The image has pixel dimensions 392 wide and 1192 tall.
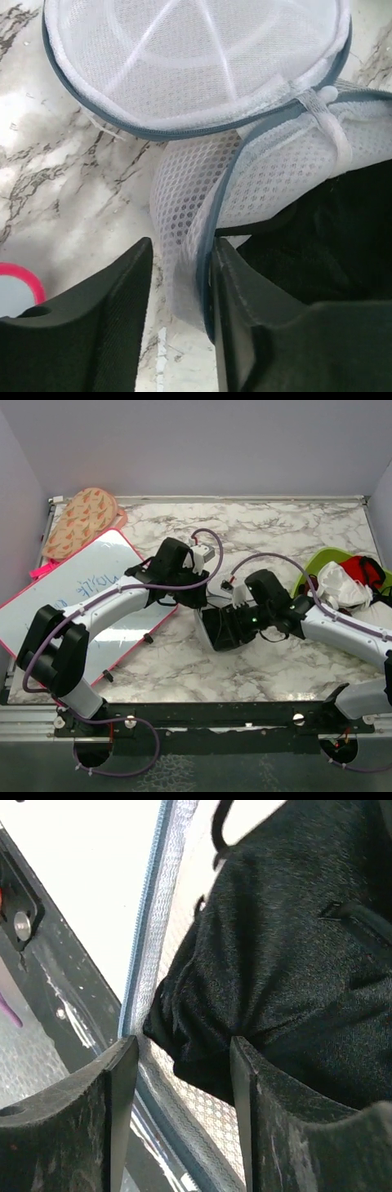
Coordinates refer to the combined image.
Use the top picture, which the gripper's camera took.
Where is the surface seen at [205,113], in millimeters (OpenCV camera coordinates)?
(4, -36, 158)

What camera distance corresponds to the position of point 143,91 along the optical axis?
171mm

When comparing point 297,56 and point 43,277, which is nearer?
point 297,56

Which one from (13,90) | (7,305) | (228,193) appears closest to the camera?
(228,193)

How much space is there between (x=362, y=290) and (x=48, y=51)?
0.21 metres

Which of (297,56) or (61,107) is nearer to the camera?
(297,56)

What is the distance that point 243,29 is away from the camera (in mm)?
172

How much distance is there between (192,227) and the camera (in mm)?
149

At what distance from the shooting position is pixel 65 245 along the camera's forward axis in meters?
0.22

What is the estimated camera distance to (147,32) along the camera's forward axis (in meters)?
0.18

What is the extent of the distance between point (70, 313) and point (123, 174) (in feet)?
0.54

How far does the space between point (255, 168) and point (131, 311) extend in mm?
84

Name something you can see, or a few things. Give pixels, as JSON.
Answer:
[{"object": "round mesh lid", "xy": [199, 57]}]

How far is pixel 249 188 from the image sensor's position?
152 mm

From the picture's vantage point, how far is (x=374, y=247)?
0.654 ft

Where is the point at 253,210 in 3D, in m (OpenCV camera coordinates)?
(0.025, 0.006, 0.153)

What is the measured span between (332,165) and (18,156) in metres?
0.17

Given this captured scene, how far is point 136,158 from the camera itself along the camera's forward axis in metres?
0.23
